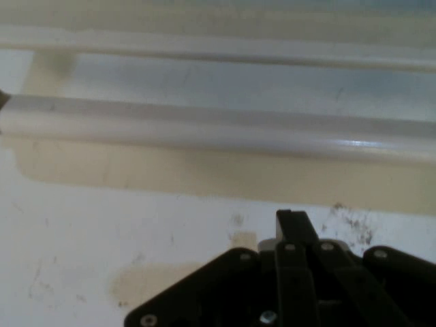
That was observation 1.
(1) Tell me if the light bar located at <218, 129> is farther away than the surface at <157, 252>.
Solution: nope
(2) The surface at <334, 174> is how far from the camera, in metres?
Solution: approximately 0.297 metres
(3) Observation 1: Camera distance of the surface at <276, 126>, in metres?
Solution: approximately 0.193 metres
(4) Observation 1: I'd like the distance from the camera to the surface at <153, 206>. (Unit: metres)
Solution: approximately 0.299 metres
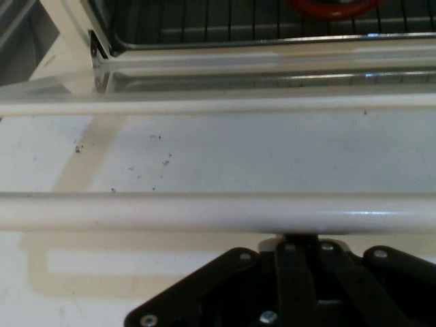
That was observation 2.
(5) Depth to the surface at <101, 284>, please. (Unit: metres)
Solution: approximately 0.346 metres
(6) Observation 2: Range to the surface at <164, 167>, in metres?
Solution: approximately 0.366 metres
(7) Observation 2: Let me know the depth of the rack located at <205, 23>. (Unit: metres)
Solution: approximately 0.381 metres
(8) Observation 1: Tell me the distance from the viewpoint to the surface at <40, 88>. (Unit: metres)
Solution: approximately 0.324 metres
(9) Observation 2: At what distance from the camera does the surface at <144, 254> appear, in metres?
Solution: approximately 0.357 metres
